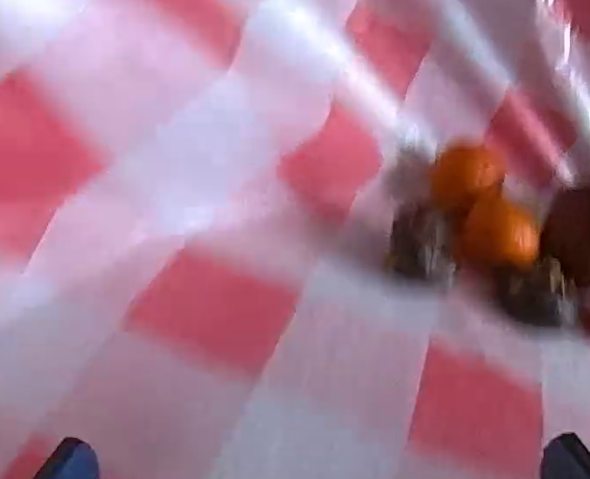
From where this photo was taken, how far away is point column 341, row 292? Tell me briefly. The depth is 0.230 m.
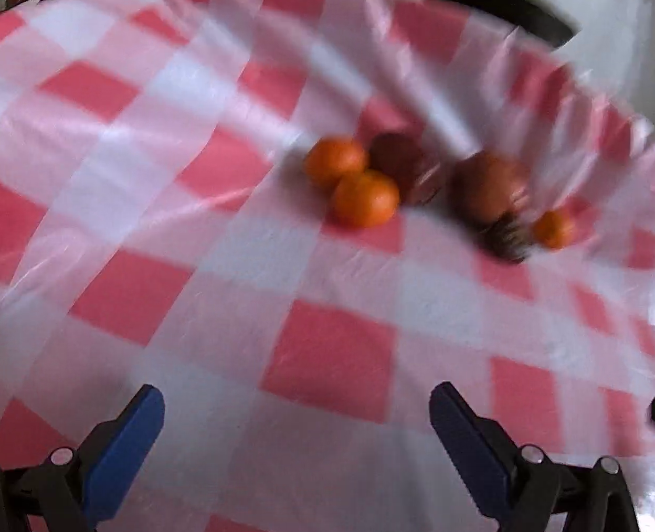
From where this photo was taken, how far away is point column 490, row 110? Tell me briefly. The depth is 0.233 m.
